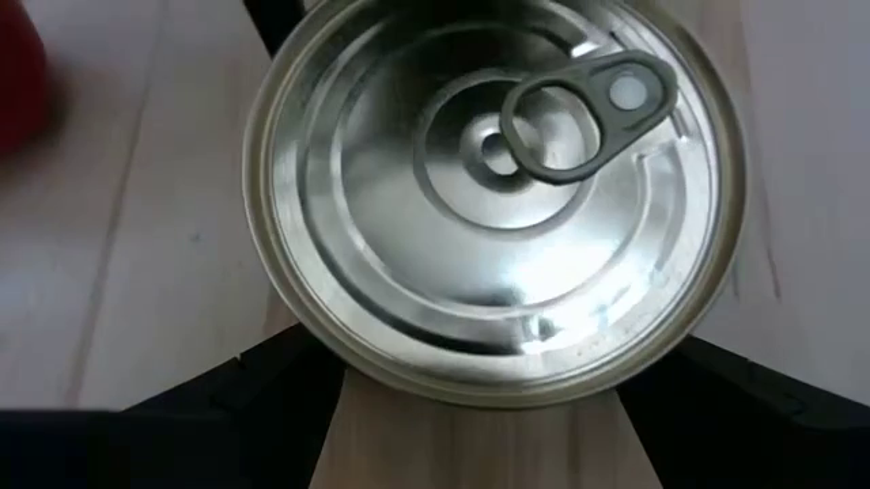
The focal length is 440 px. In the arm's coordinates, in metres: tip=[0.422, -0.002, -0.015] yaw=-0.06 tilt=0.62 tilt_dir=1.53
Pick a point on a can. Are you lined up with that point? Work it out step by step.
Can: pixel (496, 184)
Going straight down, the gripper lands at: (479, 322)
Error right in the picture ≈ 0.000 m
Error up in the picture ≈ 0.020 m
Picture right, in the arm's axes = (cos(yaw), sin(yaw)) = (cos(-0.06), sin(-0.06)) = (0.998, -0.060)
Picture up, in the arm's axes = (-sin(yaw), cos(yaw)) = (0.060, 0.998)
Move = error right × picture right + error up × picture up = 0.000 × (0.998, -0.060) + 0.020 × (0.060, 0.998) = (0.001, 0.020) m
Target = tip + move = (0.422, -0.002) + (0.001, 0.020) = (0.423, 0.018) m
Distance to move = √(0.001² + 0.020²) = 0.02002 m
Lined up (within 0.02 m)? 0.02002 ≥ 0.02, so no
